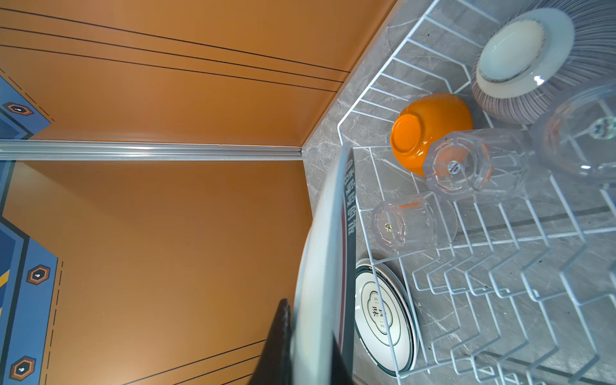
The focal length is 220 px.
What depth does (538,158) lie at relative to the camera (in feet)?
0.526

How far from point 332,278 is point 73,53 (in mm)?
651

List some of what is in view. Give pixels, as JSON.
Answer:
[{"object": "glasses", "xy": [413, 221]}]

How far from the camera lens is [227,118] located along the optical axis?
2.273ft

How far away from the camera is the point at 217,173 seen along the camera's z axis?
0.814 meters

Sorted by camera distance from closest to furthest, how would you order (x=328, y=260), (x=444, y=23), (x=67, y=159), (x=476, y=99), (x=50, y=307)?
1. (x=328, y=260)
2. (x=476, y=99)
3. (x=444, y=23)
4. (x=50, y=307)
5. (x=67, y=159)

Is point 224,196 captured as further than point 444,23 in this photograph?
Yes

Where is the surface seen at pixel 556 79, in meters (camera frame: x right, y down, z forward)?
(0.219, -0.086, 0.184)

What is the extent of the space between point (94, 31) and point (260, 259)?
0.676m

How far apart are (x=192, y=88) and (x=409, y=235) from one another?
0.591 metres

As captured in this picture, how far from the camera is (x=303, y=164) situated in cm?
95.0

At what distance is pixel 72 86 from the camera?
1.632 ft

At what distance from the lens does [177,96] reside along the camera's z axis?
0.579 m

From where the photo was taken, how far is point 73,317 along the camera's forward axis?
0.567 m

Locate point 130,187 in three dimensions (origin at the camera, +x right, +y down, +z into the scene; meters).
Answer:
(-0.554, 0.002, 0.703)

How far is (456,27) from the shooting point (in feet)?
1.052

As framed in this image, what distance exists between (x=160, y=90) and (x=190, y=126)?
0.152m
